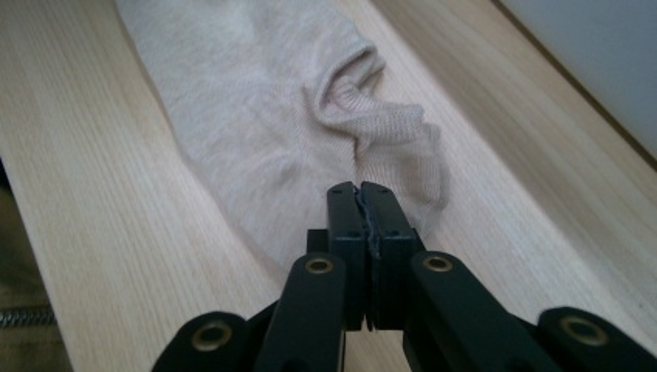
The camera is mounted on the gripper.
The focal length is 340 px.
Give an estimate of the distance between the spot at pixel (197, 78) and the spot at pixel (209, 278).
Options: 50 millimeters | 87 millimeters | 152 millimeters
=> 87 millimeters
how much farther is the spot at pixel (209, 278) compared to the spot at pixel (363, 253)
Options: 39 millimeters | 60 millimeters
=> 60 millimeters
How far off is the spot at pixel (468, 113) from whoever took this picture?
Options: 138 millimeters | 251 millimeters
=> 138 millimeters
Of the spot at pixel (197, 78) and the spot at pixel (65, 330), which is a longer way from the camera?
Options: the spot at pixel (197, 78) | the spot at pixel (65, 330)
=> the spot at pixel (197, 78)
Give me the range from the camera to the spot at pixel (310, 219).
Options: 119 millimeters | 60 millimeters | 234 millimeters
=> 119 millimeters
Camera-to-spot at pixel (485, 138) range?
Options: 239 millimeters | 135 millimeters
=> 135 millimeters
